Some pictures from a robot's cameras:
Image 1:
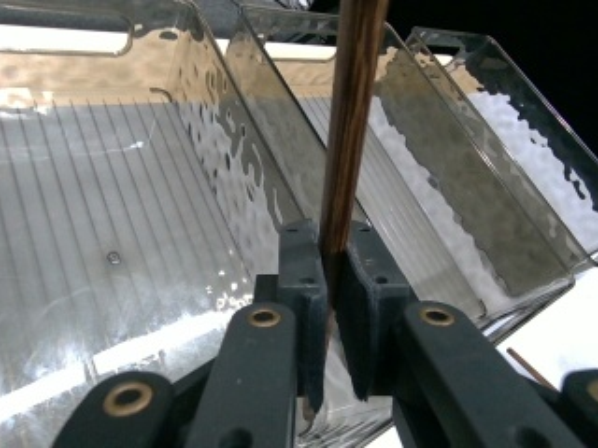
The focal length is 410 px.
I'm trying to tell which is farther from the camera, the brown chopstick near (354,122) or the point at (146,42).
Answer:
the point at (146,42)
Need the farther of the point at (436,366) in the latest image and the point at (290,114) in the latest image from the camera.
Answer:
the point at (290,114) in the latest image
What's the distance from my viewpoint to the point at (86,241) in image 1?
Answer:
8.6 inches
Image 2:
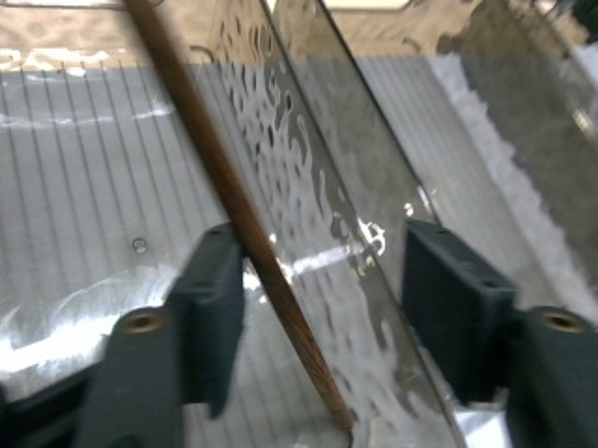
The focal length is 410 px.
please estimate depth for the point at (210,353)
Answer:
2.9 inches
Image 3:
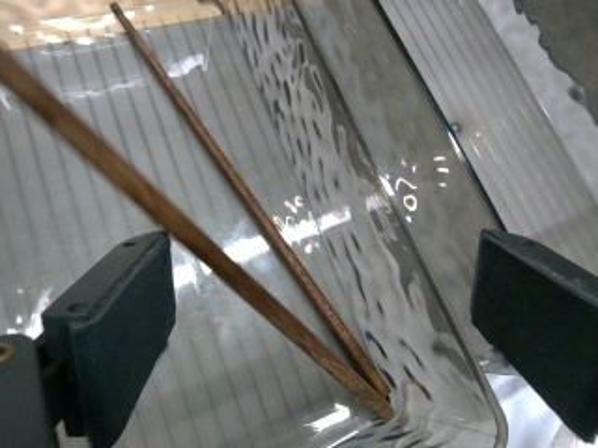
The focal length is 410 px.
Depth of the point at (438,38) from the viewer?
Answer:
11.0 inches
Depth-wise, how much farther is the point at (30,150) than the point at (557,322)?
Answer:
4.6 inches
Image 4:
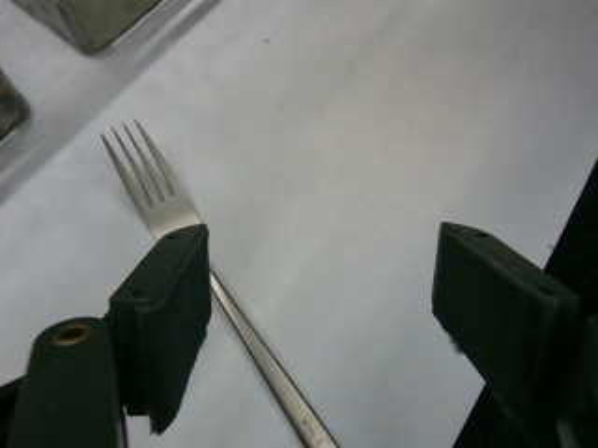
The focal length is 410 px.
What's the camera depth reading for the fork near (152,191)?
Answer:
7.7 inches
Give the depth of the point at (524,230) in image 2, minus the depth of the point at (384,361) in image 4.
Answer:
4.2 inches
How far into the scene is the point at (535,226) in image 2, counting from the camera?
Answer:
11.6 inches
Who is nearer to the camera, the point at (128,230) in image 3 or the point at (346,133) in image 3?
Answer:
the point at (346,133) in image 3
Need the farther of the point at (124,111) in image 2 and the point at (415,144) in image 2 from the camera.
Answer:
the point at (415,144) in image 2
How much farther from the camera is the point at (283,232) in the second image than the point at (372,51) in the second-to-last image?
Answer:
1.5 inches
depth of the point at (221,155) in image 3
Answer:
8.3 inches
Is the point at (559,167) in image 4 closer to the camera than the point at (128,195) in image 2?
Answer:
no
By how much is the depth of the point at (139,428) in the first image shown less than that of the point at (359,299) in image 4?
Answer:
6.0 inches
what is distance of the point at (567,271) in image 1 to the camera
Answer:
11.1 inches
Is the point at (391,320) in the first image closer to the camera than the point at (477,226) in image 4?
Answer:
yes
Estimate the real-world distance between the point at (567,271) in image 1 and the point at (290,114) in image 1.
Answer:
8.6 inches
